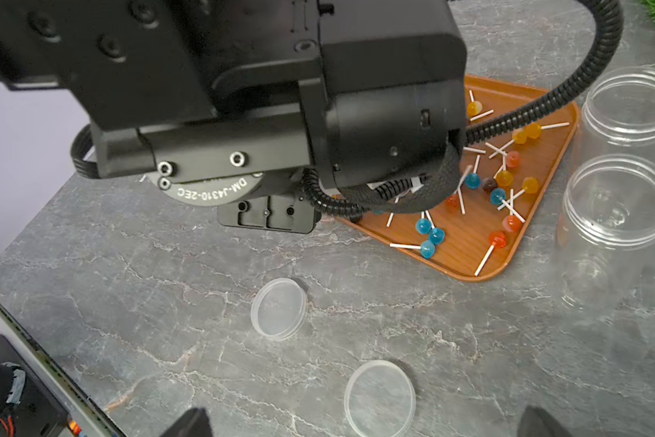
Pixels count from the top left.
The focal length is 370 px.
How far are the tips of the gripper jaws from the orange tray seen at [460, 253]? 26.1 cm.
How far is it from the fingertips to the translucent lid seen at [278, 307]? 28.7 cm.
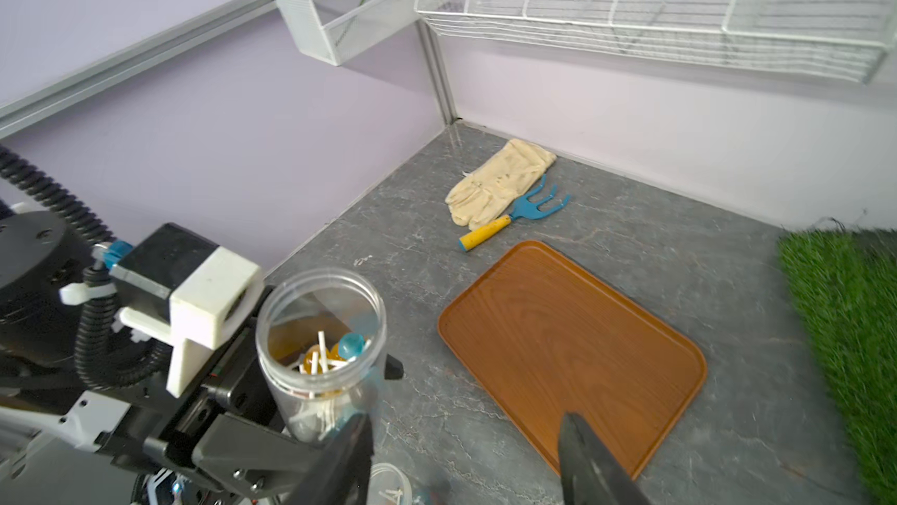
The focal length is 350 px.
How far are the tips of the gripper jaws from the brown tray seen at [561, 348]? 41.3 cm.
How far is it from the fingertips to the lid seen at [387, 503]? 28.4 cm.
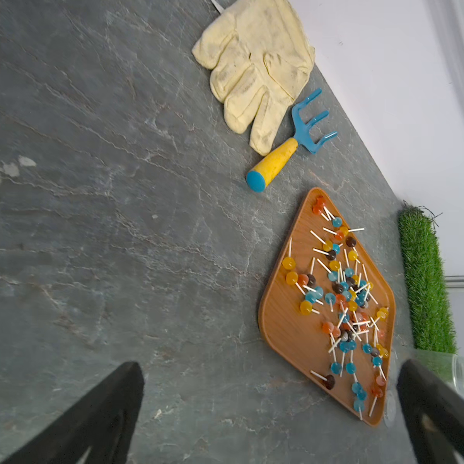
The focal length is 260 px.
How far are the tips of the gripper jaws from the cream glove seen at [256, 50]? 35.8 cm.
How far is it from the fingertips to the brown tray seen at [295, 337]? 22.9 cm.
